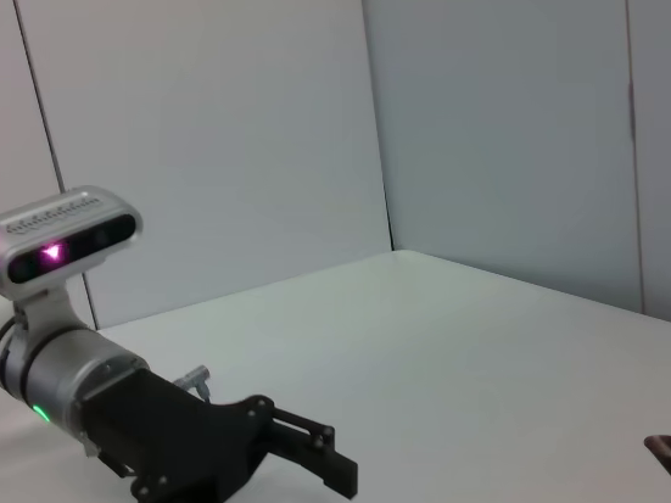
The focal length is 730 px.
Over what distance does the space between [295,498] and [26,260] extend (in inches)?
8.49

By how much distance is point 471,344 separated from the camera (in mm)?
661

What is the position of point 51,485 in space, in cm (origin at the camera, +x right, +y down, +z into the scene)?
(-19.9, 16.4, 51.7)

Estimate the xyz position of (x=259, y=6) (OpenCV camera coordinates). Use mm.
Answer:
(-89, -288, 878)

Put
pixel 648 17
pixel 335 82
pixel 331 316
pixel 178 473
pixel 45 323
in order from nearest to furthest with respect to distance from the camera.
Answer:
pixel 178 473 → pixel 45 323 → pixel 648 17 → pixel 331 316 → pixel 335 82

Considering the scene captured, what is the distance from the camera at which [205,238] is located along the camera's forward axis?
90.0 centimetres

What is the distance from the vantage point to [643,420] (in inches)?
19.39

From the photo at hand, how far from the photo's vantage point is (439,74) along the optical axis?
2.801 feet

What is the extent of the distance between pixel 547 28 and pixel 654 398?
364mm

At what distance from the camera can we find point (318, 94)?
0.933m

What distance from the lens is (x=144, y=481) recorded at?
1.088 ft

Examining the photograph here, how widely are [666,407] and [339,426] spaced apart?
227 mm

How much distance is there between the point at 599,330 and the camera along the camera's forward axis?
25.68 inches

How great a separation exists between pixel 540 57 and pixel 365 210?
13.44 inches

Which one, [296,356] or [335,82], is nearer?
[296,356]

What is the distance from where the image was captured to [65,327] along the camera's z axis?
0.429 m

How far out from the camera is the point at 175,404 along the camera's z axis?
376 mm

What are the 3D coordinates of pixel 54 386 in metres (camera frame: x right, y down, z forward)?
(-0.151, 0.073, 0.396)

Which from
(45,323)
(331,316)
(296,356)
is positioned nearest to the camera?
(45,323)

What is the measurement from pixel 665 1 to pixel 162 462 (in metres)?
0.519

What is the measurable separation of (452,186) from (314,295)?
21.0 centimetres

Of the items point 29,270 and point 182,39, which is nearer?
point 29,270
